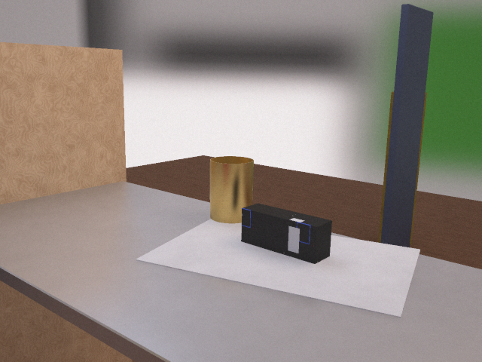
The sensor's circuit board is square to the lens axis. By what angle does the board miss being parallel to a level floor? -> 77 deg
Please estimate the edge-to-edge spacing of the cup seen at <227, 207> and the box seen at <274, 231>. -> 89 mm
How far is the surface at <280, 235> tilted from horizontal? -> 90 deg
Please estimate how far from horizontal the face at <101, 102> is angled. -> 90 deg
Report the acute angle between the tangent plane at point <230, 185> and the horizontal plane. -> 90 deg
